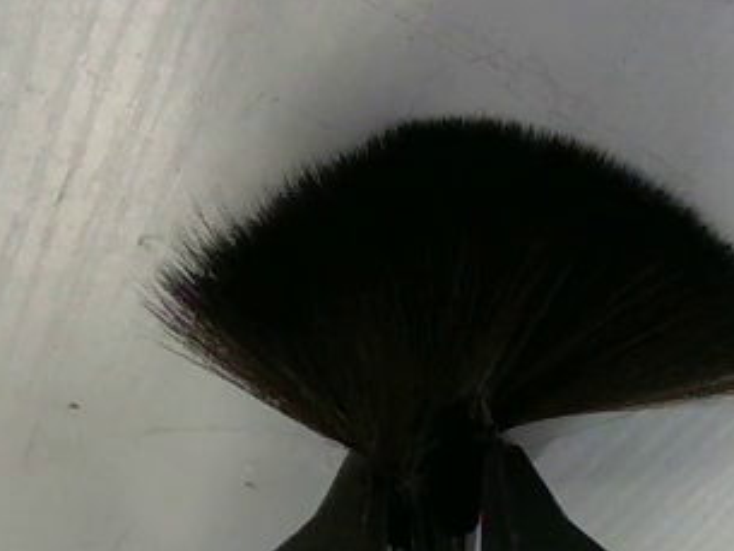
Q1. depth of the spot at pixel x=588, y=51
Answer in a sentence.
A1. It's 11.1 cm away.

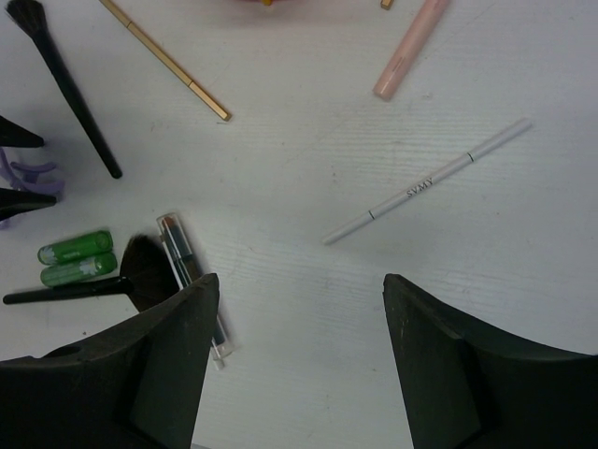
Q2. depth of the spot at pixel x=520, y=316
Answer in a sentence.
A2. It's 23.9 cm away.

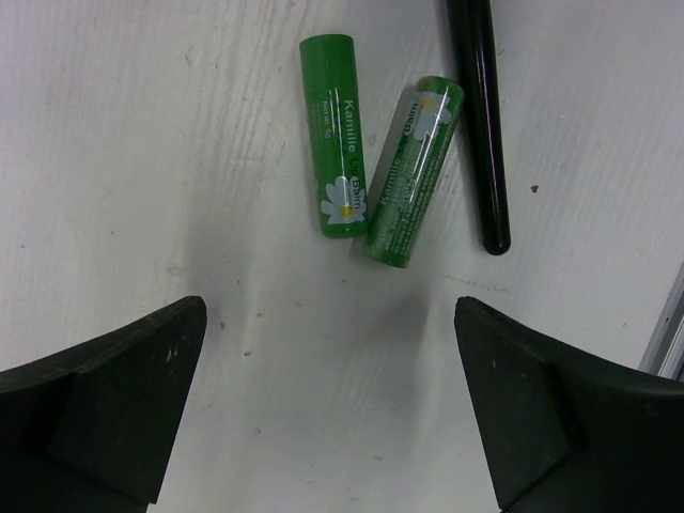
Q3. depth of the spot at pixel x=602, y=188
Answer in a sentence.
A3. It's 17.1 cm away.

